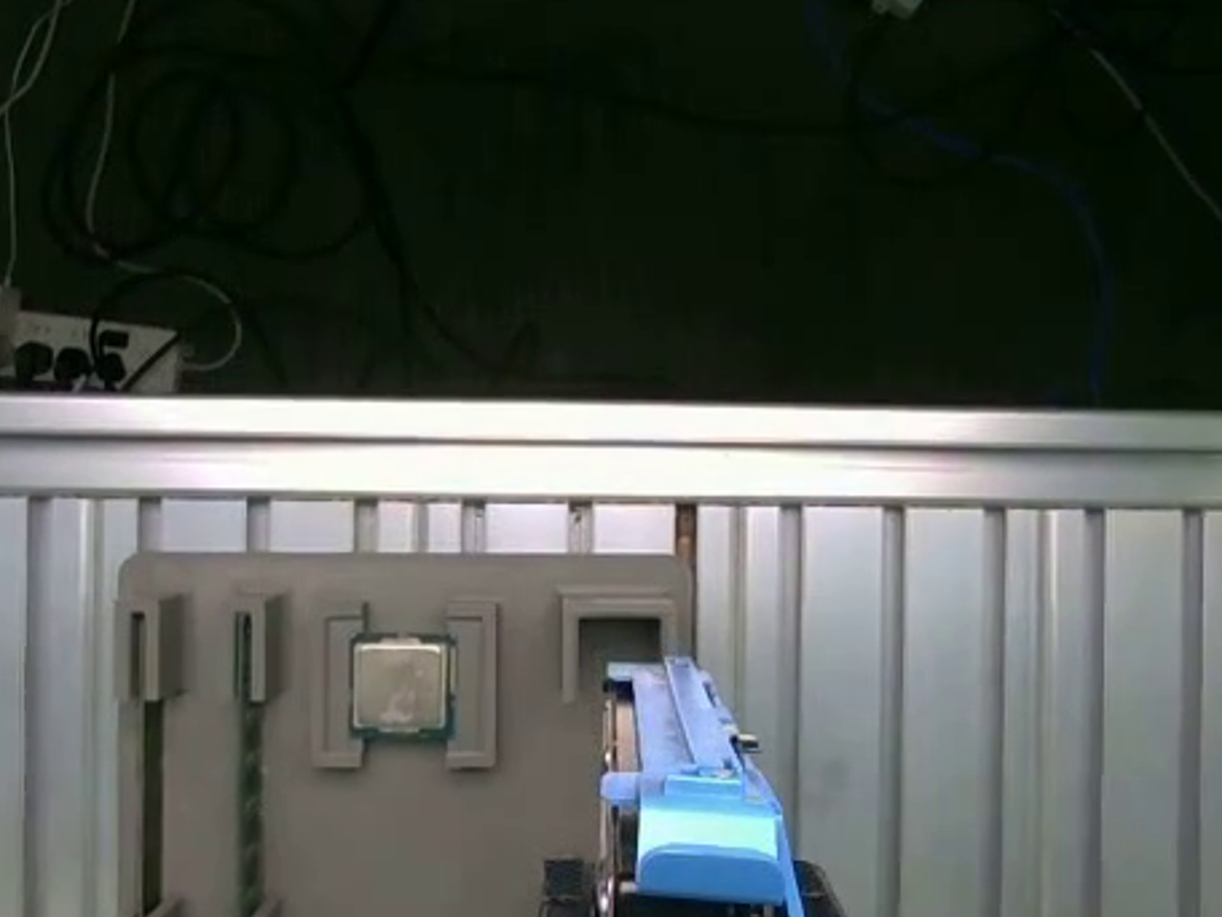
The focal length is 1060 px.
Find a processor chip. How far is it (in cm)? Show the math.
Location: (403, 674)
Endpoints: (401, 636), (401, 736)
Size in the image = 736 - 636 = 100 px
Physical size ~ 3.5 cm
Distance = focal length * physical size / size in the image = 1060 * 3.5 / 100 = 37.1 cm
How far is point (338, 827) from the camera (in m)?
0.381
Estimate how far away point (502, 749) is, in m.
0.384
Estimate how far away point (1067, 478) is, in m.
0.406
